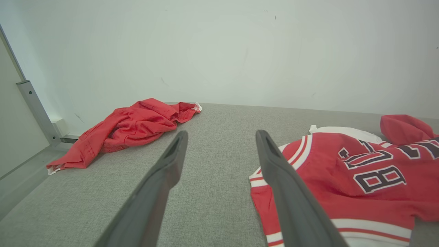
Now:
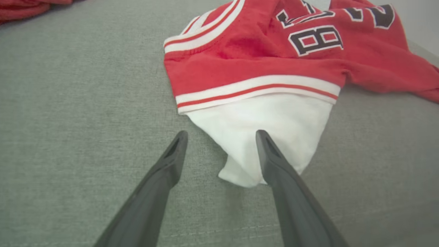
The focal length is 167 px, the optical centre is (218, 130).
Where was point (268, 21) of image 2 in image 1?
[334, 164]
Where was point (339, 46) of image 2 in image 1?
[402, 182]
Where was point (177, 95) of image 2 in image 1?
[267, 234]
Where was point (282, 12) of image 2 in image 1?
[343, 149]
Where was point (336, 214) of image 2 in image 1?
out of view
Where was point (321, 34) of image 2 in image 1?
[383, 175]
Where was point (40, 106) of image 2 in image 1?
[170, 231]
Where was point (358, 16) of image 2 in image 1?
[415, 155]
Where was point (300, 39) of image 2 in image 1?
[365, 179]
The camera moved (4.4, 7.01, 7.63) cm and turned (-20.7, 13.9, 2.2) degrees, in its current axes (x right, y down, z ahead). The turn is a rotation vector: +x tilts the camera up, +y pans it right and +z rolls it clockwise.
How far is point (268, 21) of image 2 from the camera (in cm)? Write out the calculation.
Match in image 1: (334, 164)
Lens distortion: small
Without the rotation = (334, 164) rotated by (20.7, -13.9, -2.2) degrees = (281, 99)
Parallax in y = 99 − 21 = 78 px
Pixels from centre = 99 − 130 = -31 px
Depth = (focal length × move down − pixels from centre × move ahead) / parallax = (167 × 7.01 − (-31) × 7.63) / 78 = (1170.67 − (-236.53)) / 78 = 1407.2 / 78 = 18.0 cm
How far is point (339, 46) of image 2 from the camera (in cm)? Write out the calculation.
Match in image 1: (402, 182)
Lens distortion: too large to triangulate
Depth by eye ≈ 18.3 cm
